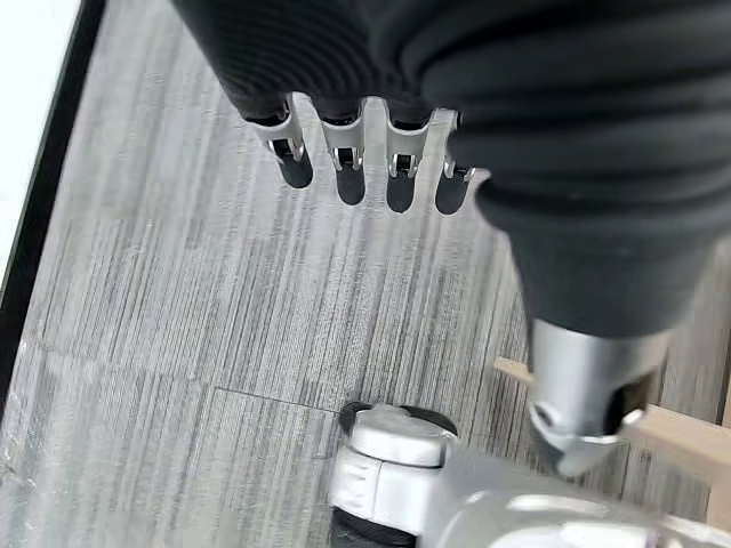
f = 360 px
Please tell me whether pixel [270, 119] or pixel [176, 56] is farther from the camera. -> Pixel [176, 56] is farther.
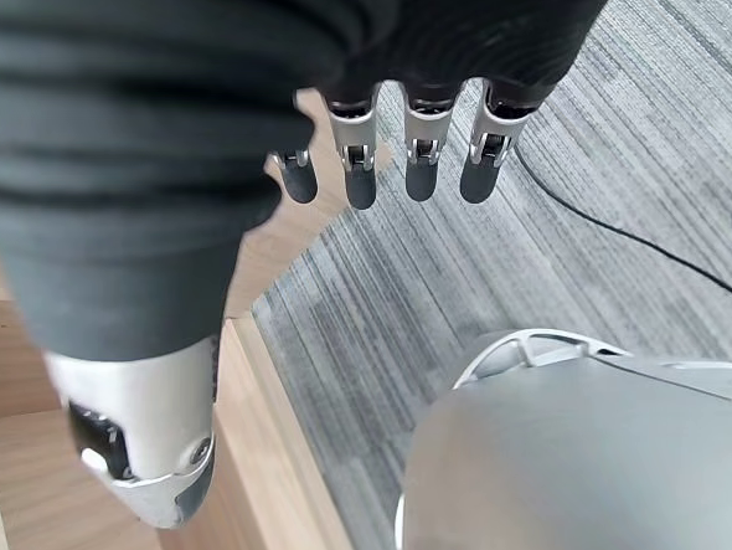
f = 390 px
Please tell me whether pixel [615, 219] or pixel [316, 301] is farther from the camera. -> Pixel [316, 301] is farther.
